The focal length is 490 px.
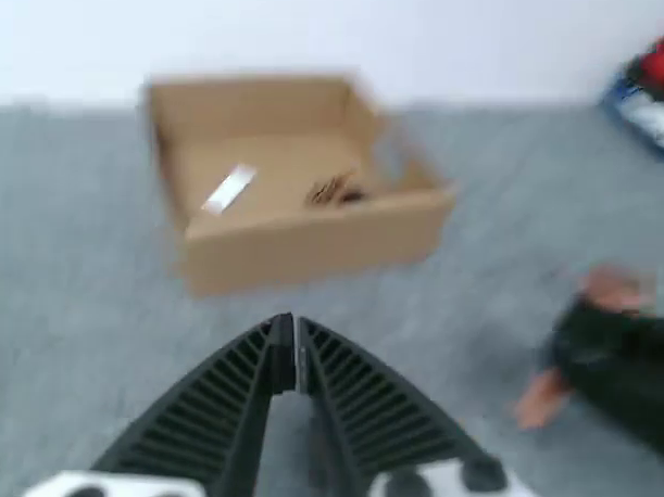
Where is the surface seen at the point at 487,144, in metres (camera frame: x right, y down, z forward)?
(0.165, -0.110, 0.525)

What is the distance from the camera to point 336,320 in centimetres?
32.7

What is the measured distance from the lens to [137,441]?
84mm

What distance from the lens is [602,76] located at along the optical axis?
0.648 m

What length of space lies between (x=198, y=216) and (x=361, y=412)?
0.987 ft

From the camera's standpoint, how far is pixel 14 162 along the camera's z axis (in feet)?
1.253

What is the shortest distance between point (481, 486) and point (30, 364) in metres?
0.273

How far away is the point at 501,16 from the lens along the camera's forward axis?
54.0cm

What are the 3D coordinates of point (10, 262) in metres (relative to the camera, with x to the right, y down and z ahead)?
(-0.207, 0.009, 0.314)

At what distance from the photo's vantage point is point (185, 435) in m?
0.087

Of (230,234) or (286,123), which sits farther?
(286,123)

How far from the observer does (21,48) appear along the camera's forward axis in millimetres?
417

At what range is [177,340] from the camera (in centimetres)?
29.6

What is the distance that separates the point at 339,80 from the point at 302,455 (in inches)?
13.01

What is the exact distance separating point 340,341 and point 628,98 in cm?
68.0

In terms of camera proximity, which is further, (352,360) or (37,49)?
(37,49)

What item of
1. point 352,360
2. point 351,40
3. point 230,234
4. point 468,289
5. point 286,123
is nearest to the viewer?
point 352,360

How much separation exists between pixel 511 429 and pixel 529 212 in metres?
0.223

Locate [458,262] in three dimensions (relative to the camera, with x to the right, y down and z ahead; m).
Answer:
(0.099, 0.011, 0.387)

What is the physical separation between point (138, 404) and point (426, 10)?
458 mm

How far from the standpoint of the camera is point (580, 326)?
7.04 inches

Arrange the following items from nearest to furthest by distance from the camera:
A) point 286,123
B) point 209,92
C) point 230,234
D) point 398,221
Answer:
point 230,234 → point 398,221 → point 209,92 → point 286,123

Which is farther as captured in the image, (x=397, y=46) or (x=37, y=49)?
(x=397, y=46)
